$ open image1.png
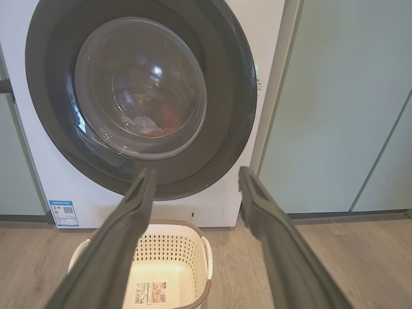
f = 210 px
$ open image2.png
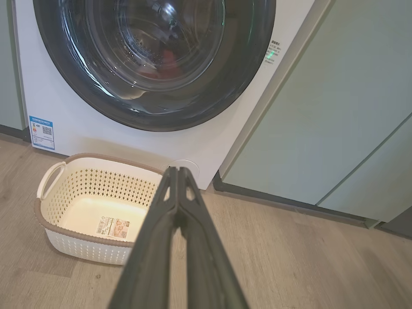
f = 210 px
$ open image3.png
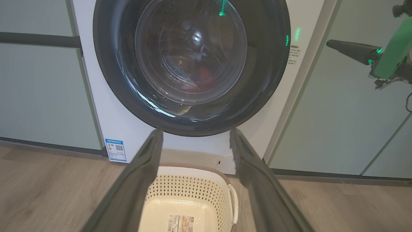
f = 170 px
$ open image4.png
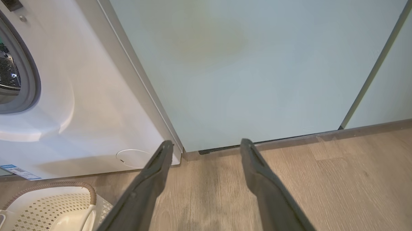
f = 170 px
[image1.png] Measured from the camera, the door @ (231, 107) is 493 mm away.
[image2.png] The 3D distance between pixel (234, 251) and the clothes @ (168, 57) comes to 583 mm.
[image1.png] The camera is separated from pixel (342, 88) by 555 mm.
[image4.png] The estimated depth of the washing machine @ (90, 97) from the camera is 299 mm.
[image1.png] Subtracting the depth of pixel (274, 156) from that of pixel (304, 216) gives 171 mm.
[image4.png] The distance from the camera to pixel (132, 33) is 227 mm.
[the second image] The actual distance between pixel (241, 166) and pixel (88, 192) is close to 481 mm.
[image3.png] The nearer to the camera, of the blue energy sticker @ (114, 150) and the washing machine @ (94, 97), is the washing machine.
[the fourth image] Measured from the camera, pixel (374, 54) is 271 mm away.
